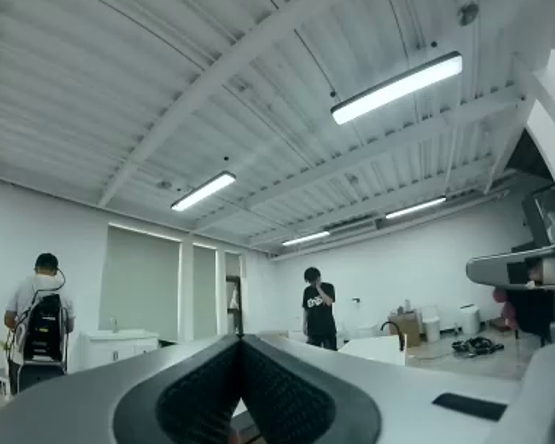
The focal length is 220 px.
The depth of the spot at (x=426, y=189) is 3.51 meters.
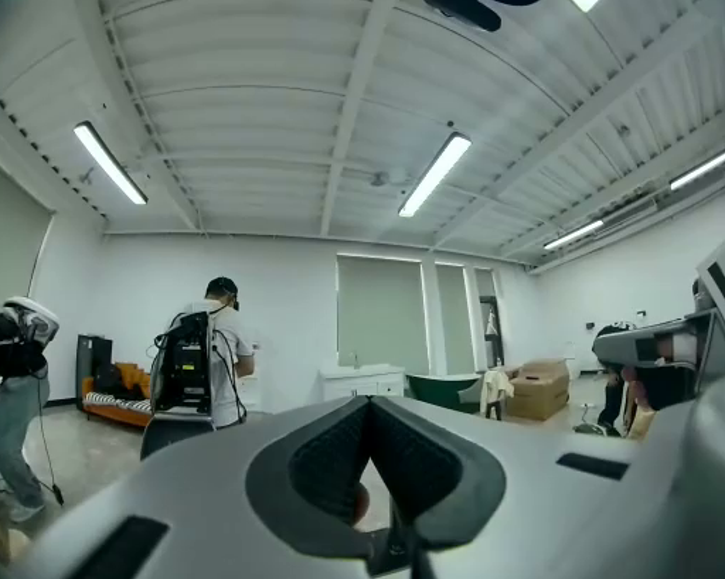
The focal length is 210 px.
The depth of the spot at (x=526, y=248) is 3.62 meters.
